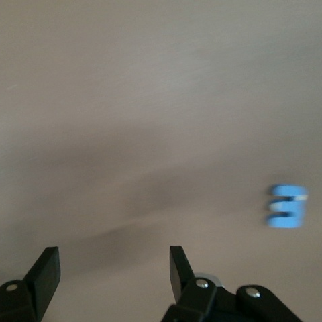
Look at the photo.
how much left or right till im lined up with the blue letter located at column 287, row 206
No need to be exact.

Right: 143 millimeters

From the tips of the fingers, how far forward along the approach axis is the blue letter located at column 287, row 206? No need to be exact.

Approx. 54 millimeters

